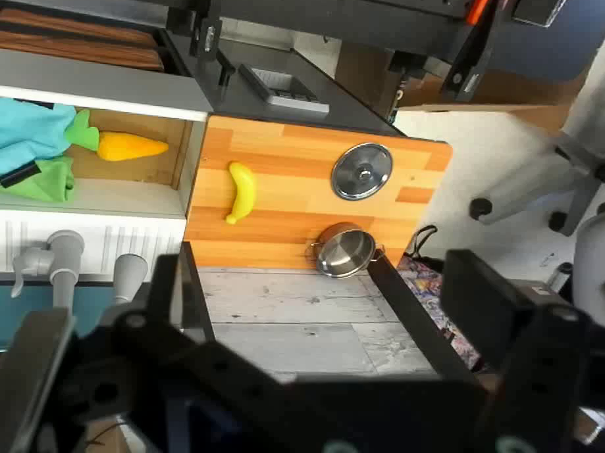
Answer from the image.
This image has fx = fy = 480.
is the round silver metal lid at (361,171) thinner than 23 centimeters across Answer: Yes.
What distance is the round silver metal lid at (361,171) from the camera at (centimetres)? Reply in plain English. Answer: About 71.0 centimeters.
